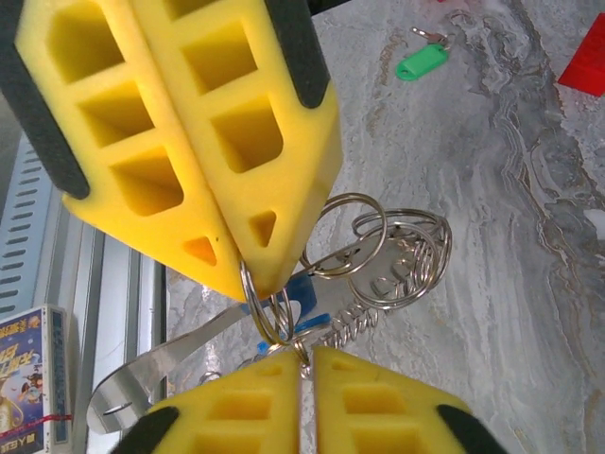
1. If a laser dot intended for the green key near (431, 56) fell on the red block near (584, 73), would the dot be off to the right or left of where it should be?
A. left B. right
B
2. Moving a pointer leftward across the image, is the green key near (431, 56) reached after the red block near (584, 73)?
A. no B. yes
B
